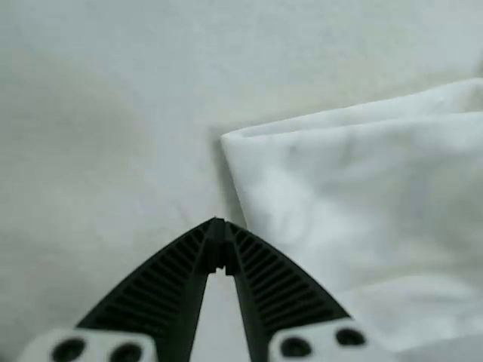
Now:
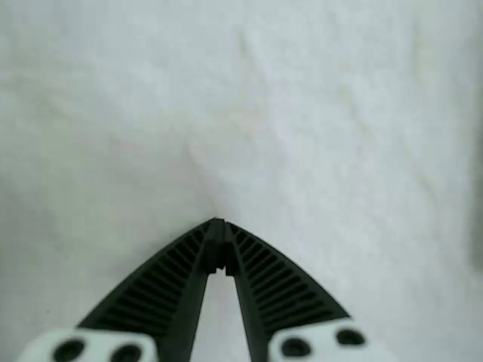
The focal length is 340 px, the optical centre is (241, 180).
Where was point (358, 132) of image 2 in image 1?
hidden
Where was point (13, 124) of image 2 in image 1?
out of view
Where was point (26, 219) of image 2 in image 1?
[15, 338]
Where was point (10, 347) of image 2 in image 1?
out of view
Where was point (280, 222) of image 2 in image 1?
hidden
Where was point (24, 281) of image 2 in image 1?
out of view
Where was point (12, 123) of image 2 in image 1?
out of view
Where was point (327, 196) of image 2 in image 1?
hidden
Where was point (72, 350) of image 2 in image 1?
on the gripper
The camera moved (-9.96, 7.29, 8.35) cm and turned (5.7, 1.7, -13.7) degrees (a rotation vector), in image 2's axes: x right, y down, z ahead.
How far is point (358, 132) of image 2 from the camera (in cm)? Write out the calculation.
In image 1: hidden, so can't triangulate
Estimated depth ~ 13.1 cm
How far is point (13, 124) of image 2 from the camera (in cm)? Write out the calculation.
In image 1: out of view, so can't triangulate
Estimated depth ~ 12.2 cm
